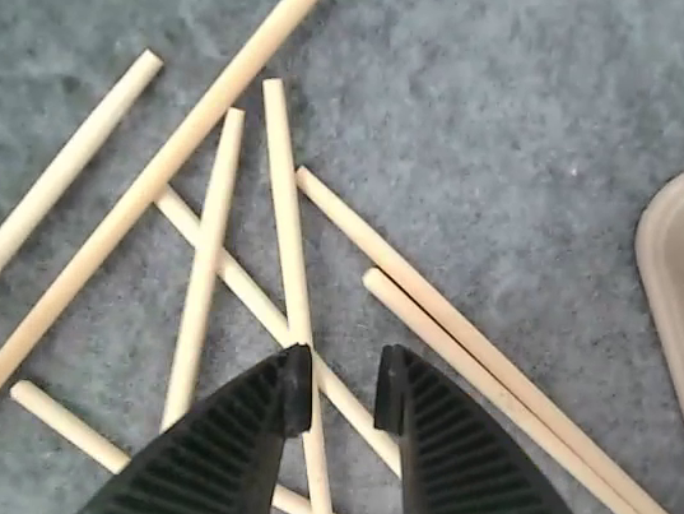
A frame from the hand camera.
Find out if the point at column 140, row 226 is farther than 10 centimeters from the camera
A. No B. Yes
B.
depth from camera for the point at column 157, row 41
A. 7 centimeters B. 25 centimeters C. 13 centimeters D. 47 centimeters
C.
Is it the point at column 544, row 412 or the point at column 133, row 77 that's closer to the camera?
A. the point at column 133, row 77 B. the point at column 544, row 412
A.
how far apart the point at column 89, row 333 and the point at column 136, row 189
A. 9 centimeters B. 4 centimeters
B.
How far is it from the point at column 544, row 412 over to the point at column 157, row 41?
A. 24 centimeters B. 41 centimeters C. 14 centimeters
C.
